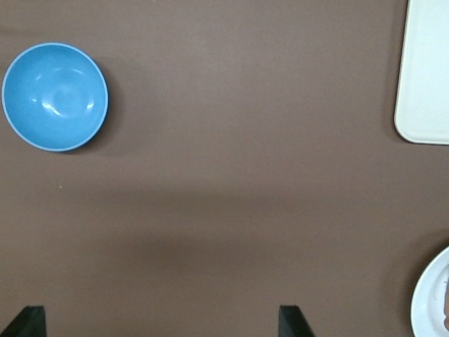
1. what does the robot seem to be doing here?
it looks like it's getting ready to handle the dishes on the table, but the exact task isn't clear.
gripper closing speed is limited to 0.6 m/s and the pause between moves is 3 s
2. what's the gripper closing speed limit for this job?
it's limited to 0.6 m/s.
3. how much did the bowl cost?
can't tell from the photo
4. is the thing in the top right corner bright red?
no, it's white
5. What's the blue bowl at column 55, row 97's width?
Something like 13.3cm.
